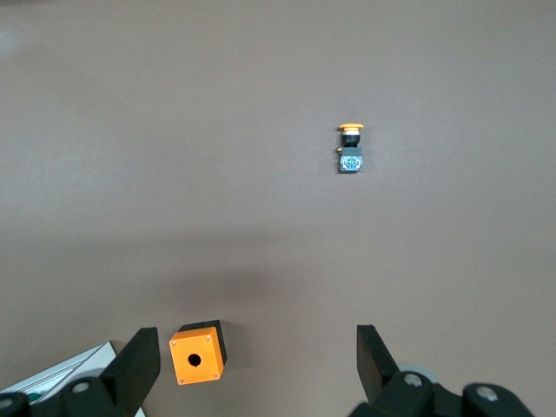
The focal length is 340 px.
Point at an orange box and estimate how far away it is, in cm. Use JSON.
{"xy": [197, 349], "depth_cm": 54.2}
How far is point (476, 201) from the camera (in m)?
0.564
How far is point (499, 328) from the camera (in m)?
0.577
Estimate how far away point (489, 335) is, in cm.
57.9
